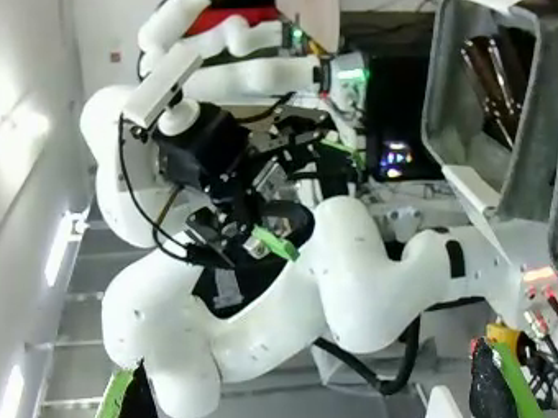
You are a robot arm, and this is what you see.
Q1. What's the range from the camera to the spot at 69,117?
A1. Maybe 4.773 m.

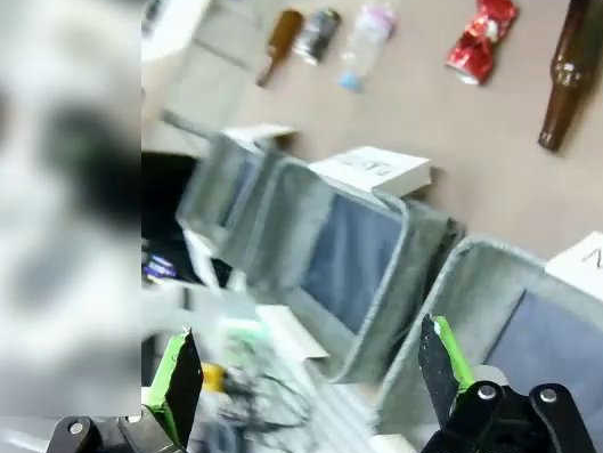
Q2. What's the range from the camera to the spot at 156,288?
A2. Maybe 0.868 m.

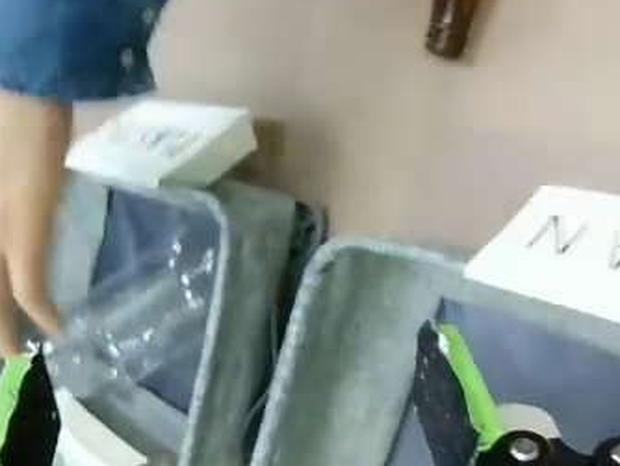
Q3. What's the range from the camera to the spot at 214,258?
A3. Maybe 0.525 m.

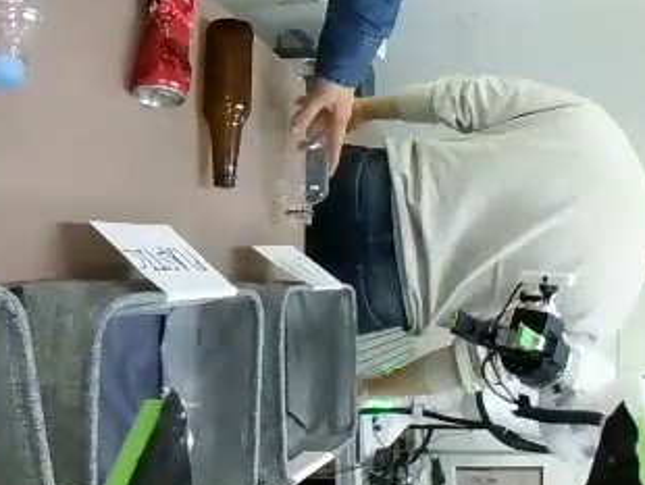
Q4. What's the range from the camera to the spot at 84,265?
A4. Maybe 0.625 m.

